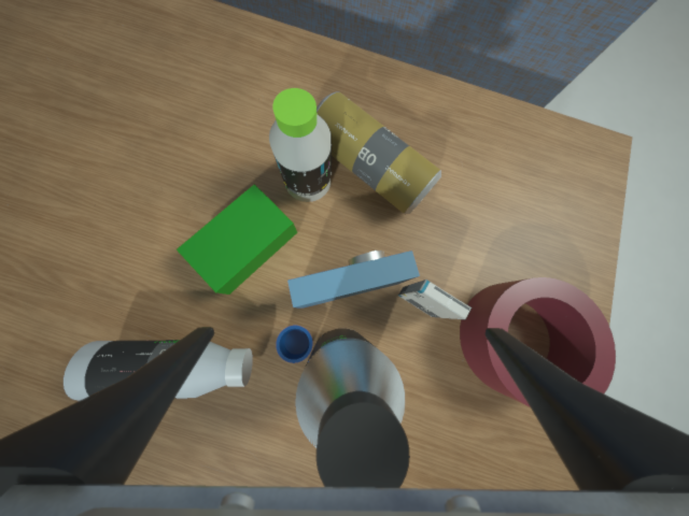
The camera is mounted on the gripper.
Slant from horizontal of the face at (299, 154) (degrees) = 61
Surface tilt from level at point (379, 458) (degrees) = 0
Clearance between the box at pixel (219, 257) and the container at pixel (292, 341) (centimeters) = 6.3
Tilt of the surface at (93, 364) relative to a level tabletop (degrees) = 19
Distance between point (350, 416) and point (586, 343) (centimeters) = 25.4
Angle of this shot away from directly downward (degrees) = 11
